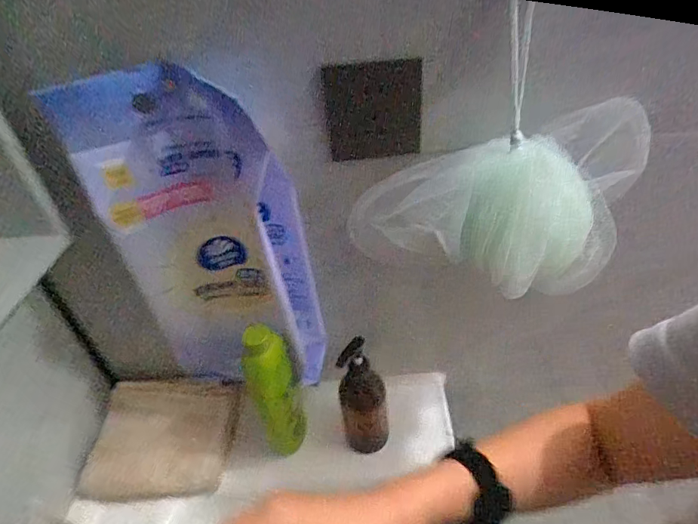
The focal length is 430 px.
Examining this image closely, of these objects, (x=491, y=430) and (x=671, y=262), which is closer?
(x=671, y=262)

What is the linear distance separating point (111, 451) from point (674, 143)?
2.400 feet

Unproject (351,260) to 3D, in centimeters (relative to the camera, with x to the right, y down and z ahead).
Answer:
(0.3, -0.2, 51.9)

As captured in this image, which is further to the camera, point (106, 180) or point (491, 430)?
point (491, 430)

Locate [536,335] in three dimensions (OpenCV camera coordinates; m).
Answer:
(0.268, 0.105, 0.614)

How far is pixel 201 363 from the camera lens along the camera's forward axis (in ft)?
1.90

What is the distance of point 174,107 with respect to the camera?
37.4 centimetres

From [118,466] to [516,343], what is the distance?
0.55 m

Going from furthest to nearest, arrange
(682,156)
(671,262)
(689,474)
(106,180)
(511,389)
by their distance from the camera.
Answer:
(511,389) > (671,262) > (682,156) > (106,180) > (689,474)

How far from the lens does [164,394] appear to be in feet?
1.93

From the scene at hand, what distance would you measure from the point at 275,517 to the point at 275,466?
0.33 m

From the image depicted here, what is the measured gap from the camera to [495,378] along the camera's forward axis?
2.144 ft

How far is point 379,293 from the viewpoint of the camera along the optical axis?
1.844 feet

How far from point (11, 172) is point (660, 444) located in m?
0.57

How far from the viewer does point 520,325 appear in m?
0.60

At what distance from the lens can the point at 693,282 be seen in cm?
53.9

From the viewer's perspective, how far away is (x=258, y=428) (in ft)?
1.85

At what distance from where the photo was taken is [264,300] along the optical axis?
0.53 m

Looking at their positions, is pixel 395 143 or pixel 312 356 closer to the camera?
pixel 395 143

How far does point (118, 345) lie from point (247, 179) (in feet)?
1.04

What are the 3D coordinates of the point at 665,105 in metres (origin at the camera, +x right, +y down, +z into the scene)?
(0.305, -0.151, 0.415)

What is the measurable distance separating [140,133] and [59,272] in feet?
0.68

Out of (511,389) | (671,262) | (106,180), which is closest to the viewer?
(106,180)
